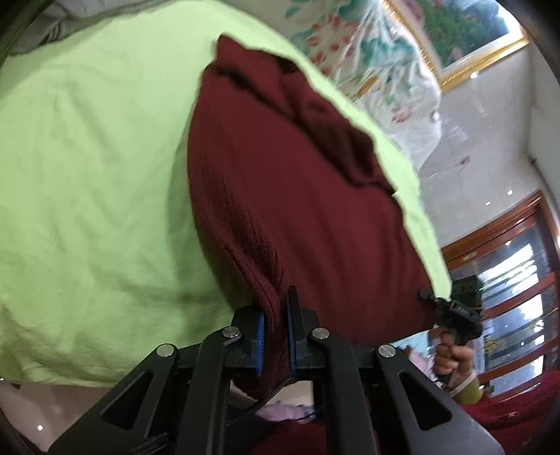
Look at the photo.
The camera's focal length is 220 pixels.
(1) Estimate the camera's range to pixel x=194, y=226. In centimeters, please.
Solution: Pixel x=194, y=226 sits about 14.0 cm away.
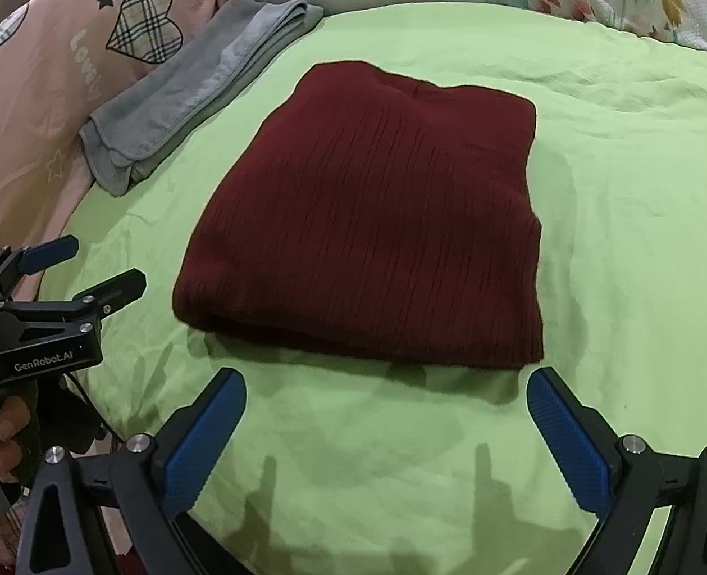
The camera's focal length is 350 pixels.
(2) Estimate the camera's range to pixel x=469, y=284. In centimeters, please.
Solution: Pixel x=469, y=284 sits about 15.8 cm away.
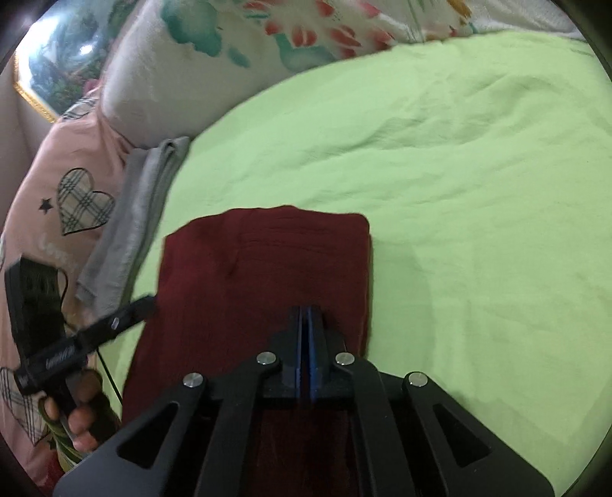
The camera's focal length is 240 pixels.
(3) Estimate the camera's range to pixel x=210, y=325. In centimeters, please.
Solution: Pixel x=210, y=325 sits about 14.3 cm away.
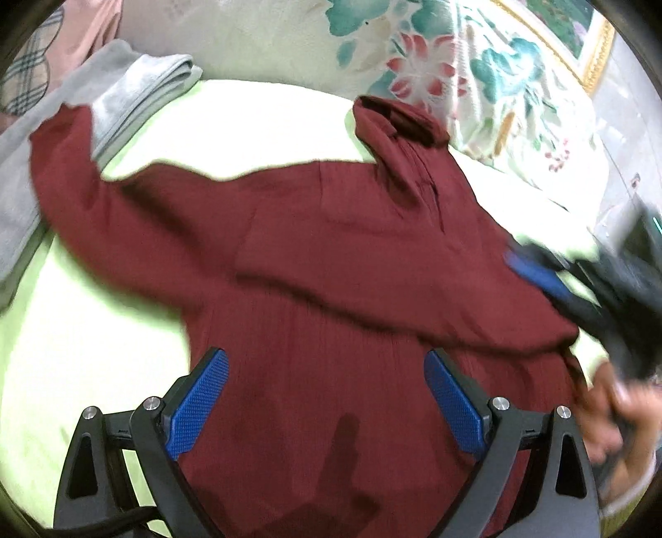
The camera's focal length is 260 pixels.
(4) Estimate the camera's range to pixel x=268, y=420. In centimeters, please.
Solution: Pixel x=268, y=420 sits about 13.0 cm away.
